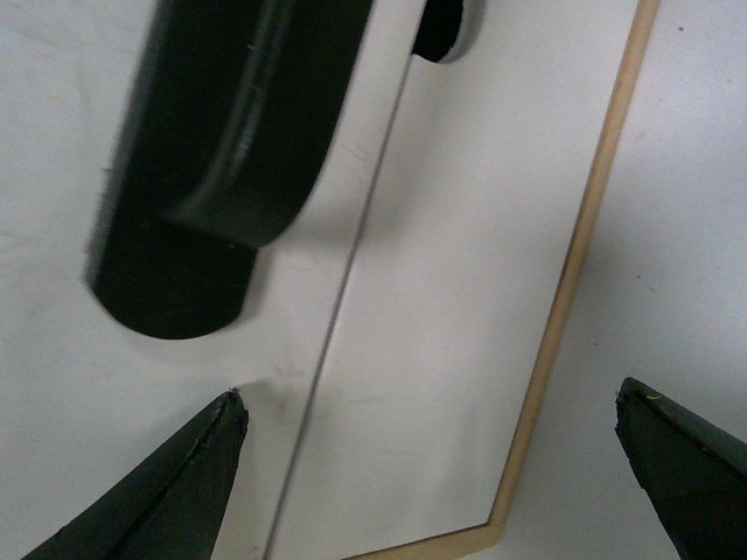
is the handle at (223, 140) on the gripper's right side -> no
